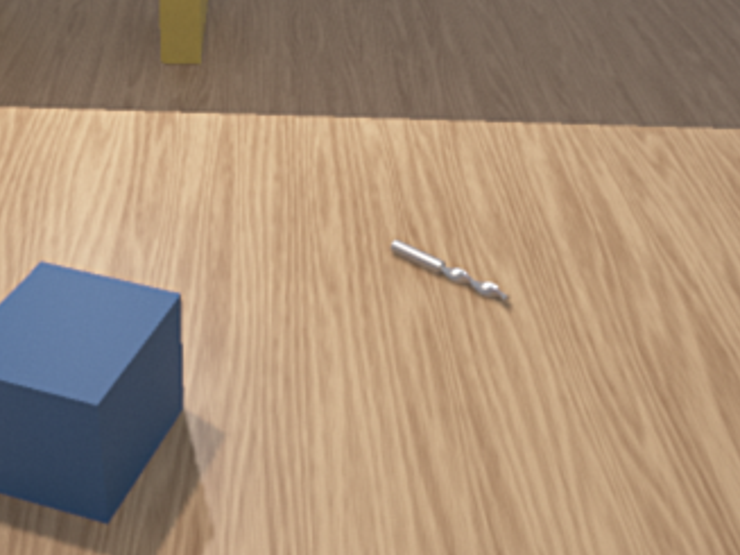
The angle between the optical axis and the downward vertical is 57 deg.
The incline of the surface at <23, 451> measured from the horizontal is 90 deg.
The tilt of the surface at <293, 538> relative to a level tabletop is 0 deg.
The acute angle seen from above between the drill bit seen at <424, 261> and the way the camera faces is 56 deg.
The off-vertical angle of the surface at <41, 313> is 90 deg.
